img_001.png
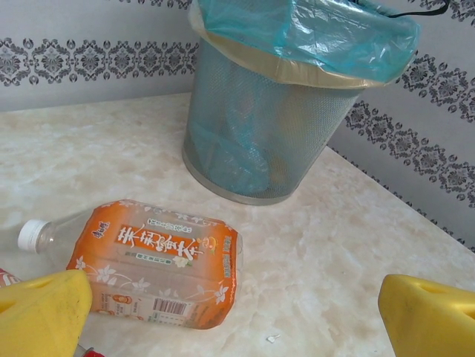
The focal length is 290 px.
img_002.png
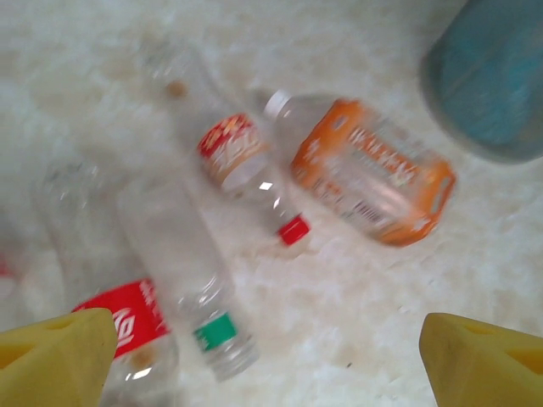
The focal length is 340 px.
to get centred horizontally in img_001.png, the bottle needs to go right.
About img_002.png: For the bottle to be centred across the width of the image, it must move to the left.
